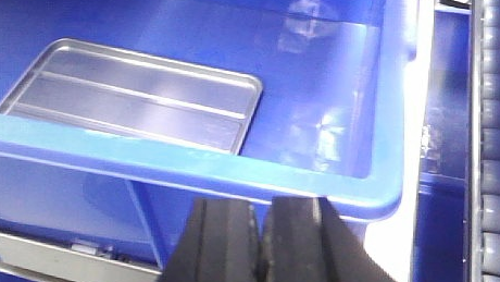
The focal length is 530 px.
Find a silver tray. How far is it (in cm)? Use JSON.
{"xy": [128, 102], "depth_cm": 51.8}
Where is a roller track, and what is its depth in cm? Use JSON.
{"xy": [495, 150], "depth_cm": 48.4}
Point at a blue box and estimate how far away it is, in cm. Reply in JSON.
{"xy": [386, 41], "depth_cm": 33.6}
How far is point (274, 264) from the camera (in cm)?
9.3
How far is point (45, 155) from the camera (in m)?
0.289
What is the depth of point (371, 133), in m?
0.301
